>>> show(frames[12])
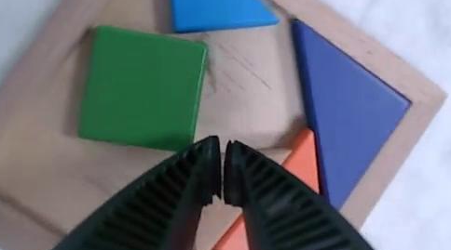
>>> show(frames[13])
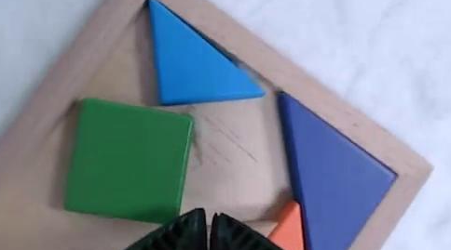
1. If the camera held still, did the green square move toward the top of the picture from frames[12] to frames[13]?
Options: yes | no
no
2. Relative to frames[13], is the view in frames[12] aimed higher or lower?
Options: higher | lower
lower
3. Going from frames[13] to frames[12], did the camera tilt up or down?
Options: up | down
down
